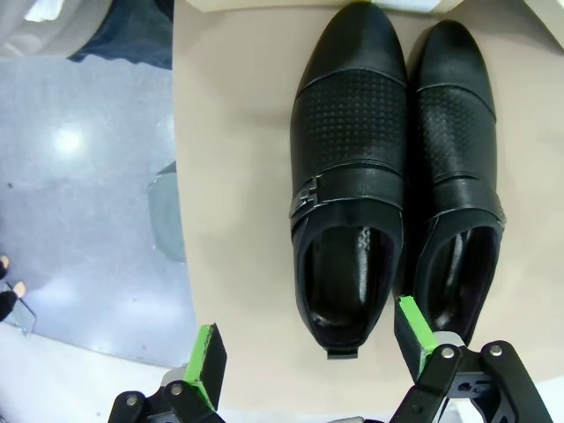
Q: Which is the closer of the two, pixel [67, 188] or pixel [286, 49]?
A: Pixel [286, 49]
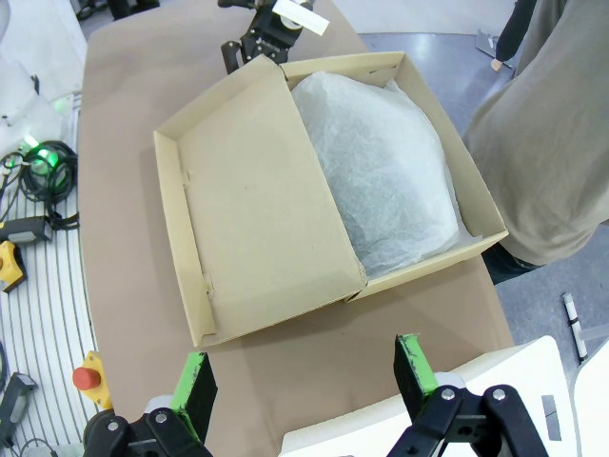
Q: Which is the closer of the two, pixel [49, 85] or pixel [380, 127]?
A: Pixel [380, 127]
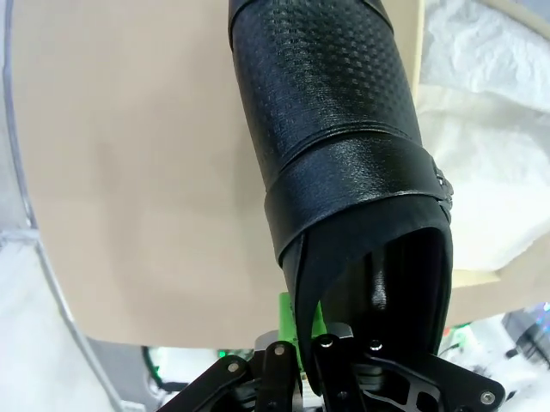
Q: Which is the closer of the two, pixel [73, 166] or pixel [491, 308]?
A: Pixel [73, 166]
